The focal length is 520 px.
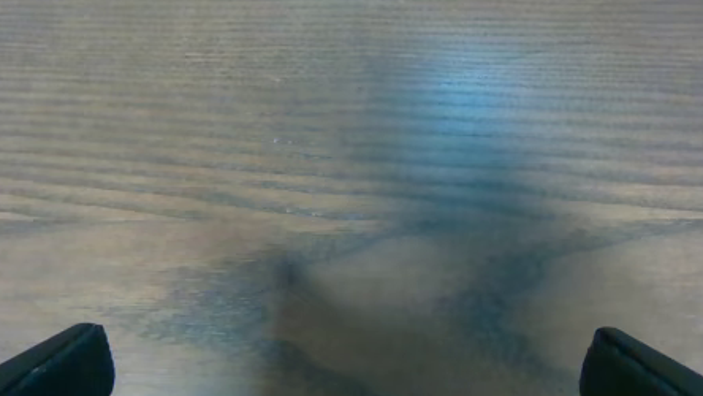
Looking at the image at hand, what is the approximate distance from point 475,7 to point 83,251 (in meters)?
0.20

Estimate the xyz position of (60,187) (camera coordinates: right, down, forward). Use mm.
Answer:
(-119, -4, 207)

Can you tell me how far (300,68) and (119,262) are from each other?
0.11 metres

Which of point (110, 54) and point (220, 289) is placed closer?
point (220, 289)

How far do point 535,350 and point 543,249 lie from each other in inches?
1.43

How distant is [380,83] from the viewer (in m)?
0.22

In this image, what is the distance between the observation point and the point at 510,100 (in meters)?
0.22

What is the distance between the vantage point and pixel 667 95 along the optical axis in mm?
214

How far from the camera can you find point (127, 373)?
0.18 metres

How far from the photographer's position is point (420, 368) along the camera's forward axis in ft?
0.58

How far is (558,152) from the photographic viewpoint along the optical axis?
0.21 m

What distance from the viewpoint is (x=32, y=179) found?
20.9 centimetres

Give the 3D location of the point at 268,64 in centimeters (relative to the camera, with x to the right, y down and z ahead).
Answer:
(-3.7, -6.0, 22.7)

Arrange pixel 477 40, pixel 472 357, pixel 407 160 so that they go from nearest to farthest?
pixel 472 357 < pixel 407 160 < pixel 477 40

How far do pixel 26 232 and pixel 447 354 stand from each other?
16.7 centimetres

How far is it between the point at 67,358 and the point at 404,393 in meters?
0.12

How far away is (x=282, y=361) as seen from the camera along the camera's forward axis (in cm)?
17.9

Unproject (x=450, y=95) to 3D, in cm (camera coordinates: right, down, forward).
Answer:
(4.2, -4.4, 21.8)

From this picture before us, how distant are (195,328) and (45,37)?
0.16 meters

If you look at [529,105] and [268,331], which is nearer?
[268,331]

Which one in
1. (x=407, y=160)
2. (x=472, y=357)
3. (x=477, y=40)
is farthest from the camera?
(x=477, y=40)

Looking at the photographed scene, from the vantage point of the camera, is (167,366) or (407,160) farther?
(407,160)

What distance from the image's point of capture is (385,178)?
0.20 meters
